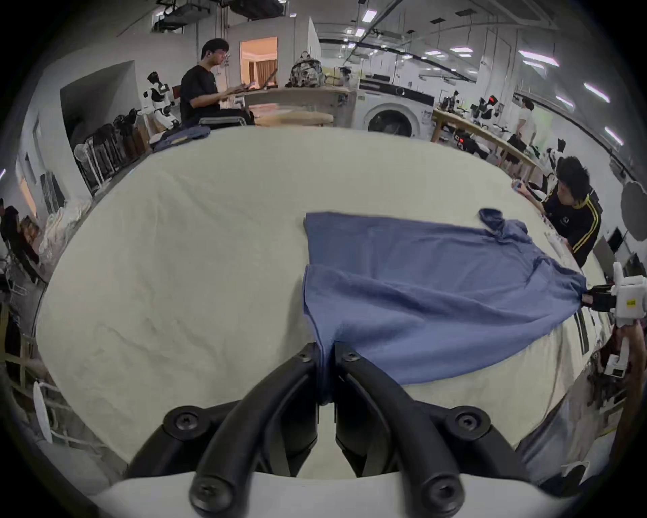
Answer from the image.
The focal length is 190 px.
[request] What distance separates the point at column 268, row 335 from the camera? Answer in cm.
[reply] Approximately 19.9 cm.
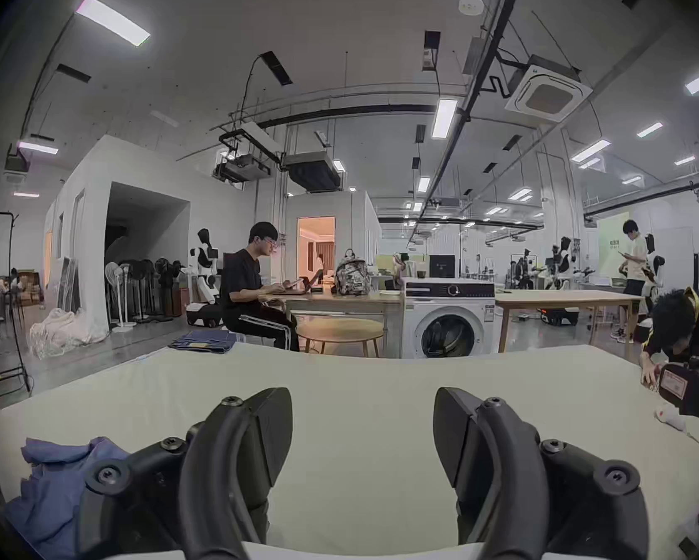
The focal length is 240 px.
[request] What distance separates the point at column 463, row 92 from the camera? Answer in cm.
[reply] Approximately 323.4 cm.
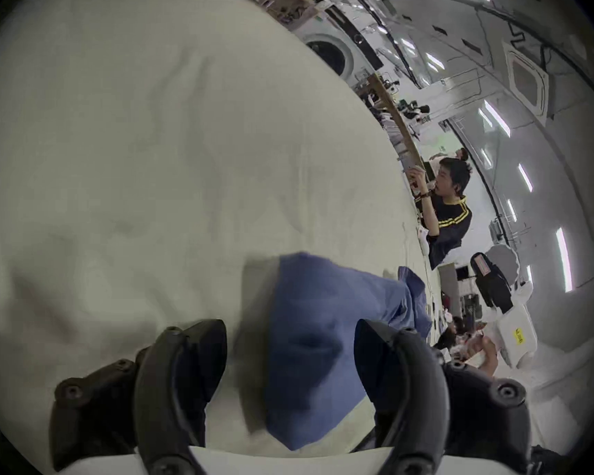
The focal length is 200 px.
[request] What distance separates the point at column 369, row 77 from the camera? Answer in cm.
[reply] Approximately 107.3 cm.
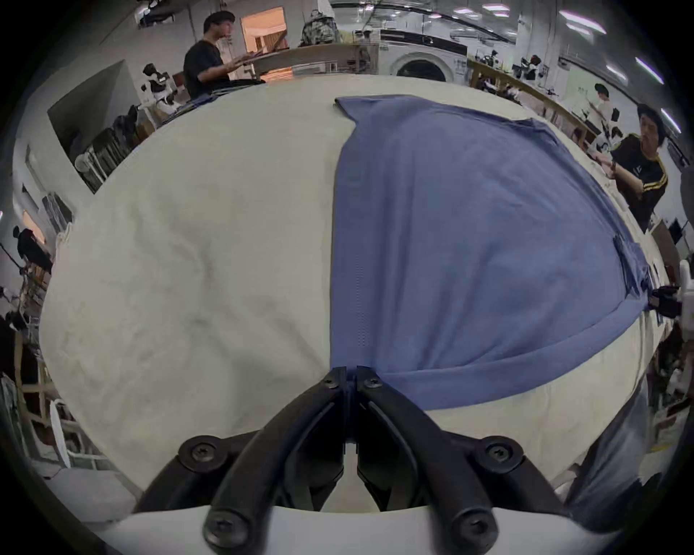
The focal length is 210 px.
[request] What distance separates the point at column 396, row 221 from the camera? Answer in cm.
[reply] Approximately 15.6 cm.
